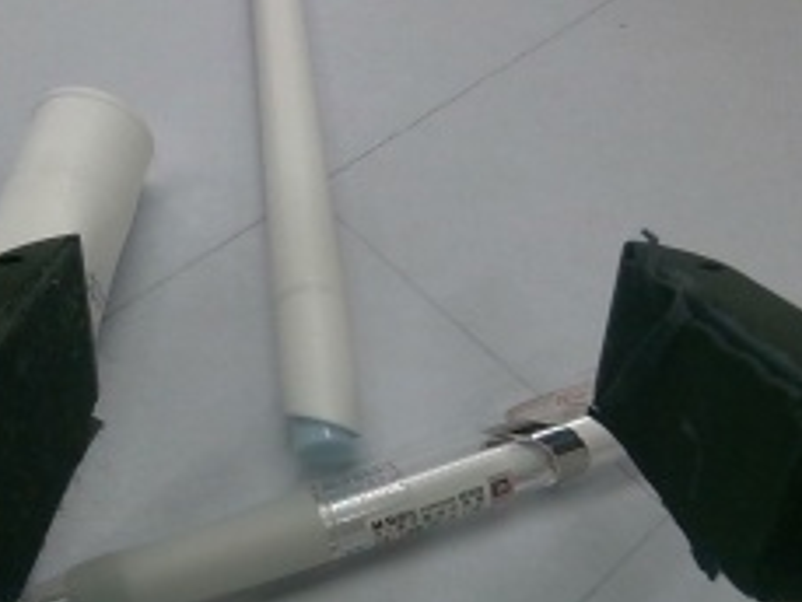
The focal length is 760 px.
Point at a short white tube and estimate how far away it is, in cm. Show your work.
Position in the image: (75, 183)
Edges: (12, 175), (131, 226)
Span in the image = √((131 − 12)² + (226 − 175)²) = 129 px
Physical span ≈ 2.3 cm
Distance = focal length × physical span / span in the image = 760 × 2.3 / 129 = 13.6 cm
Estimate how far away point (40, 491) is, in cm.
9.1
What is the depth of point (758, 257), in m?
0.15
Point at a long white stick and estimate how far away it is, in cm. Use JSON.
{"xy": [299, 201], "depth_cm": 15.1}
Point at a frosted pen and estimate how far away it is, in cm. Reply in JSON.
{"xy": [292, 537], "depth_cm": 11.4}
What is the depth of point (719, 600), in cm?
11.5
